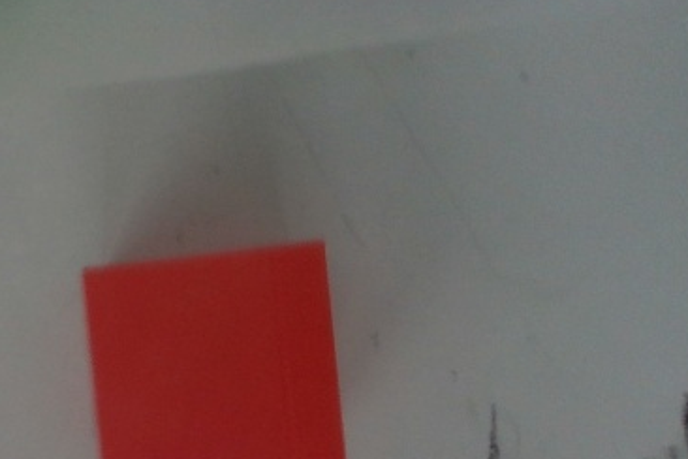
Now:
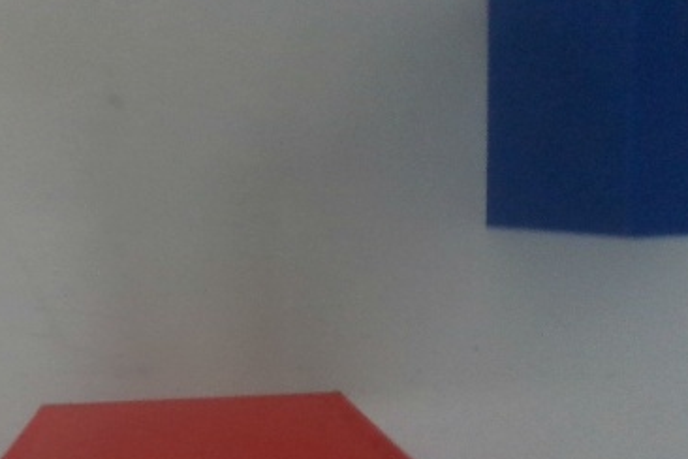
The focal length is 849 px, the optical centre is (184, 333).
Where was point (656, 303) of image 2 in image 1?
out of view
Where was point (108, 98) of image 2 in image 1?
[519, 78]
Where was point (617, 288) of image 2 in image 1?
out of view
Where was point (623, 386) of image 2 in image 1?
out of view
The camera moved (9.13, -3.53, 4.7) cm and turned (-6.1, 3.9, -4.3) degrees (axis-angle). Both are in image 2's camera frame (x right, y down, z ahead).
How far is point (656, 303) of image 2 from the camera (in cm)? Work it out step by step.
Same point in image 1: out of view, so can't triangulate
Depth ≈ 18.0 cm
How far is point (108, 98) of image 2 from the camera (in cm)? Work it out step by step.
Same point in image 1: (519, 78)
Lens distortion: small
With the camera's turn undone = (519, 78) rotated by (6.1, -3.9, 4.3) degrees = (486, 8)
Shift in x = 486 - 108 = 378 px
Pixels from centre = 486 - 184 = 302 px
Depth = (focal length × move right - pixels from centre × move ahead) / shift = (849 × 9.13 - 302 × 4.7) / 378 = (7751.37 - 1419.4) / 378 = 6331.97 / 378 = 16.8 cm
